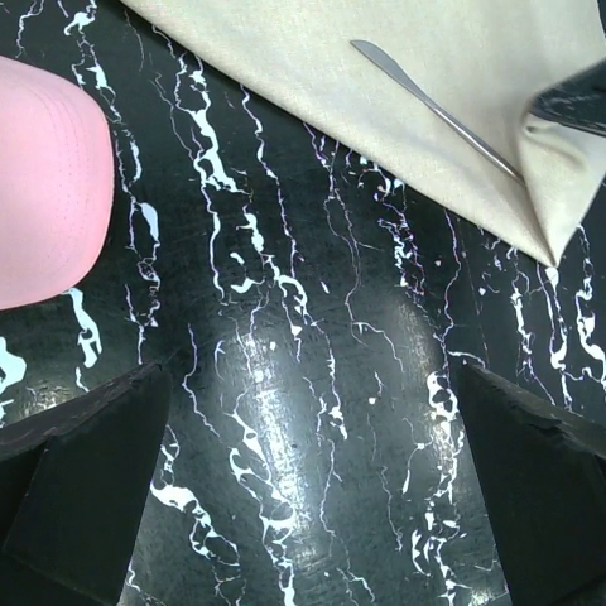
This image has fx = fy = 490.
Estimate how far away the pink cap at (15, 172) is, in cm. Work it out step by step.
Real size: about 14.5 cm
Edges: (15, 62), (15, 306)
Size in pixels = 306 - 62 = 244 px
Depth = focal length * real size / size in pixels = 490 * 14.5 / 244 = 29.1 cm
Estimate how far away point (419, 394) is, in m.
0.399
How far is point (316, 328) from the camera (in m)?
0.372
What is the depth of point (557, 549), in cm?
9.0
